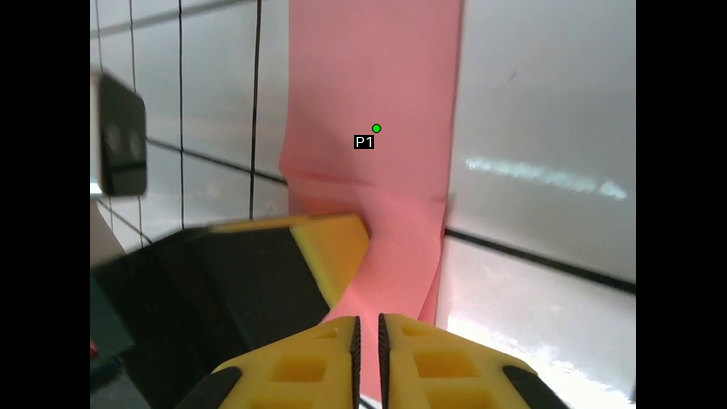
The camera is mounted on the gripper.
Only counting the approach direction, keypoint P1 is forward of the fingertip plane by 7.8 cm.
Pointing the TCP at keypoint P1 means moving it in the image up.
